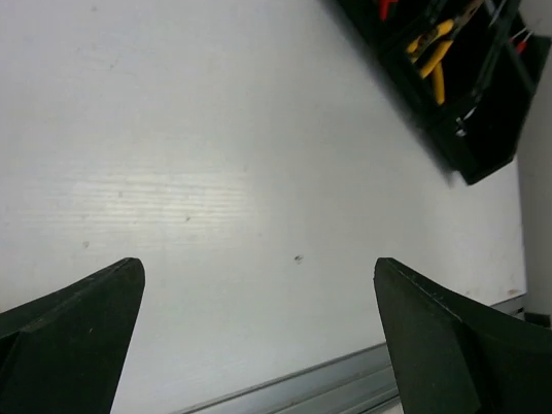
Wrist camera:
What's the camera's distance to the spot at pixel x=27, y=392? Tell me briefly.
From the viewpoint of this photo, the spot at pixel x=27, y=392 is 79 mm away.
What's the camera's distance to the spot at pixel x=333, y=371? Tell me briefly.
From the viewpoint of this photo, the spot at pixel x=333, y=371 is 438 mm away.
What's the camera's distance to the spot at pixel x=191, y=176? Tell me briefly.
From the viewpoint of this photo, the spot at pixel x=191, y=176 is 352 mm away.
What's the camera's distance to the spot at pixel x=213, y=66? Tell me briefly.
From the viewpoint of this photo, the spot at pixel x=213, y=66 is 374 mm away.
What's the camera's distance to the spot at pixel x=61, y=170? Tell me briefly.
From the viewpoint of this photo, the spot at pixel x=61, y=170 is 291 mm away.
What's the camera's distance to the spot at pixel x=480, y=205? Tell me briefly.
From the viewpoint of this photo, the spot at pixel x=480, y=205 is 650 mm away.
